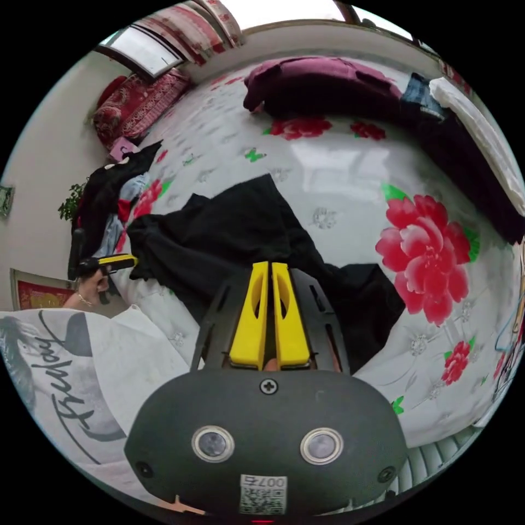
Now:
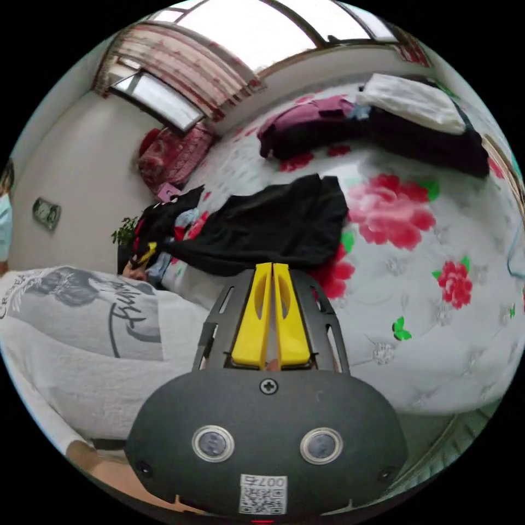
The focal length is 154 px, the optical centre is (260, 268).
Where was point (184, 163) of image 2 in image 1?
[146, 113]
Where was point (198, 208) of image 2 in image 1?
[149, 174]
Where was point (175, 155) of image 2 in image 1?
[137, 104]
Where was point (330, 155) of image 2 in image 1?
[356, 132]
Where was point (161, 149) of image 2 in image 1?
[122, 98]
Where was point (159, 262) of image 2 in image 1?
[103, 248]
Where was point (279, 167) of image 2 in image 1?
[272, 128]
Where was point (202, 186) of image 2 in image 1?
[159, 142]
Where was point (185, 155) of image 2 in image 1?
[148, 104]
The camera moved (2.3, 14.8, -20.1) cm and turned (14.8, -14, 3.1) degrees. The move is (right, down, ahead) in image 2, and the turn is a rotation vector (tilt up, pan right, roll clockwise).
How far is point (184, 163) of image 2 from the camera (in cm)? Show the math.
Same point in image 1: (146, 113)
Lens distortion: too large to triangulate
Depth ≈ 177.8 cm
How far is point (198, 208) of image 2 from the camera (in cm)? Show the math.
Same point in image 1: (149, 174)
Lens distortion: too large to triangulate
Depth ≈ 104.3 cm
